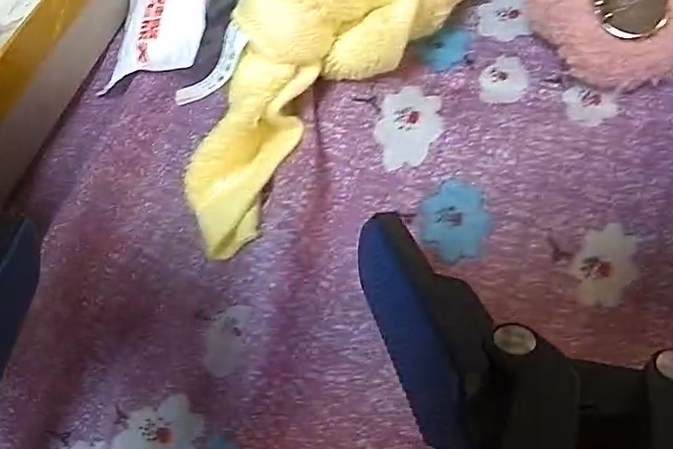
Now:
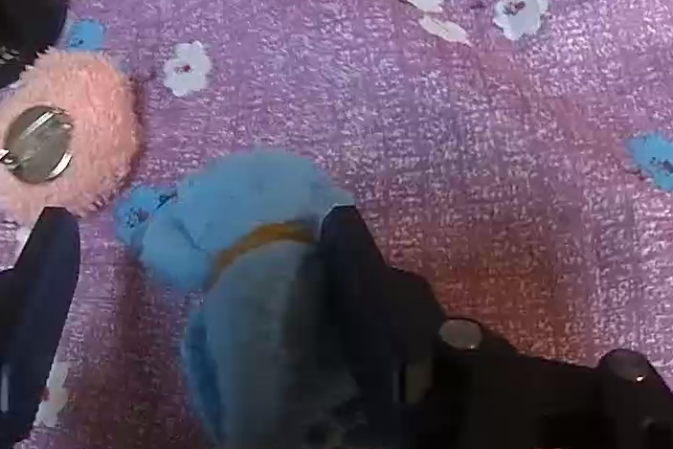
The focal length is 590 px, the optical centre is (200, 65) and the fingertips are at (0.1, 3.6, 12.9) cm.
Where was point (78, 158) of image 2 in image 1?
out of view
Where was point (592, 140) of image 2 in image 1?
out of view
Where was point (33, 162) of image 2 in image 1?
[625, 16]
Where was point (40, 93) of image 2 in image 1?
out of view
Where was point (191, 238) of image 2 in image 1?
out of view
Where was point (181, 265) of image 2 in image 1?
out of view
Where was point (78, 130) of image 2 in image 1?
out of view
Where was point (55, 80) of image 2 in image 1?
out of view
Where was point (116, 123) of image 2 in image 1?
out of view
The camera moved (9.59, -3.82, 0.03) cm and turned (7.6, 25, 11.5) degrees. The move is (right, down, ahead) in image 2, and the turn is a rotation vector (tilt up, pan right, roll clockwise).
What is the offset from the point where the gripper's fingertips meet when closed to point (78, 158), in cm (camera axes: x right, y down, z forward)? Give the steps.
Same point in image 1: out of view, so can't triangulate
Depth ≈ 16.1 cm
Right of the camera = (x − centre x) × depth ÷ focal length = (78 − 200) × 16.1 ÷ 590 = -3.3 cm
Down from the camera = (y − centre y) × depth ÷ focal length = (158 − 65) × 16.1 ÷ 590 = 2.5 cm
Offset = (right, down, depth) − fingertips = (-3.3, 2.5, 16.1) − (0.1, 3.6, 12.9) = (-3.4, -1.1, 3.2) cm
Would the fingertips close on that exact spot? no
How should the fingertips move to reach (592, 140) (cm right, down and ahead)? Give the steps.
Same point in image 1: out of view, so can't triangulate
Depth ≈ 12.0 cm
Right of the camera ≈ 9.6 cm
Down from the camera ≈ 1.8 cm
Offset = (right, down, depth) − fingertips = (9.6, 1.8, 12.0) − (0.1, 3.6, 12.9) = (9.5, -1.8, -0.9) cm
Would the fingertips close on that exact spot? no
